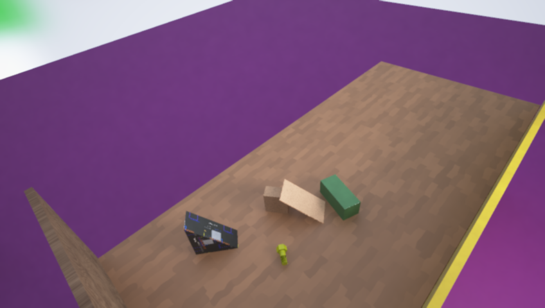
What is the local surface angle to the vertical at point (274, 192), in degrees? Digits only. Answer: 90
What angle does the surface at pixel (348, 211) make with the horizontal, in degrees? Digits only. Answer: 89
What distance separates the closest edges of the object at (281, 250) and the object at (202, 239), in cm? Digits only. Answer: 14
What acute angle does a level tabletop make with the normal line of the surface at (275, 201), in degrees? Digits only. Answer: 0
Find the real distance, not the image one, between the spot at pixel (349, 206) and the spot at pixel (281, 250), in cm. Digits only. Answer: 29
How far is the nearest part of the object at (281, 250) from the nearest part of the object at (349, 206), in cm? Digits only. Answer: 24
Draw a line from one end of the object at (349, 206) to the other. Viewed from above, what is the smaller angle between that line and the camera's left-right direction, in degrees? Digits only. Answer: 65
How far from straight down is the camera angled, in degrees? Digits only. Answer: 48
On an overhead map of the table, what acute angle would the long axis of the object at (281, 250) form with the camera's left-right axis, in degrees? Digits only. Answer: 81
